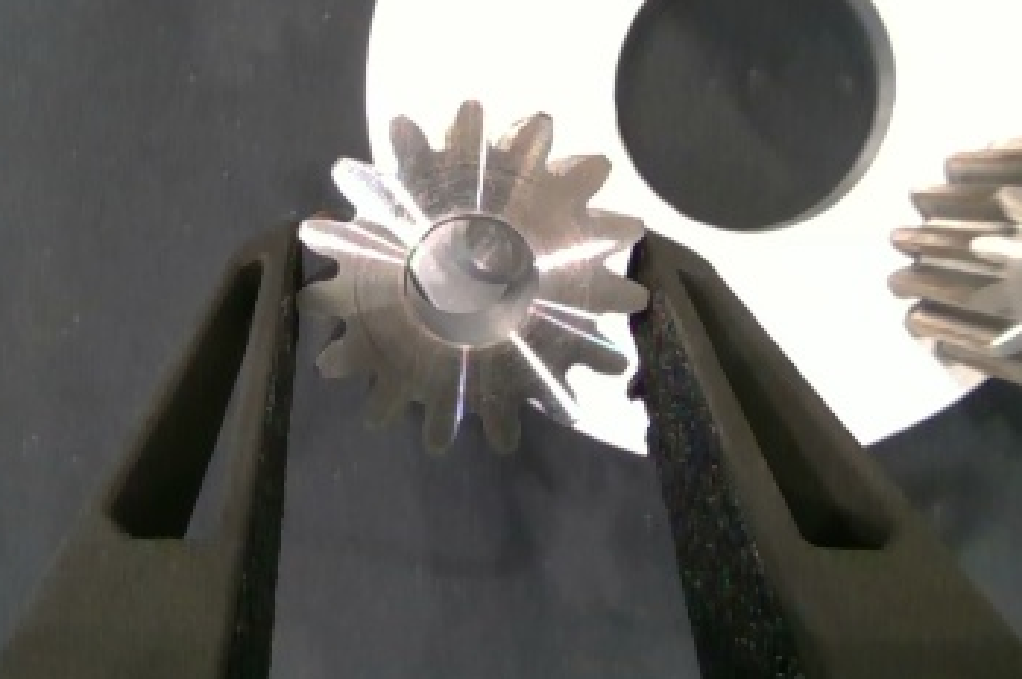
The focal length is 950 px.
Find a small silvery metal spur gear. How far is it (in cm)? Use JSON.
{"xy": [472, 291], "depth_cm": 11.2}
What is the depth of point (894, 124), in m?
0.168
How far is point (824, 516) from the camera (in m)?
0.085
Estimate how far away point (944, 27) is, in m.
0.166
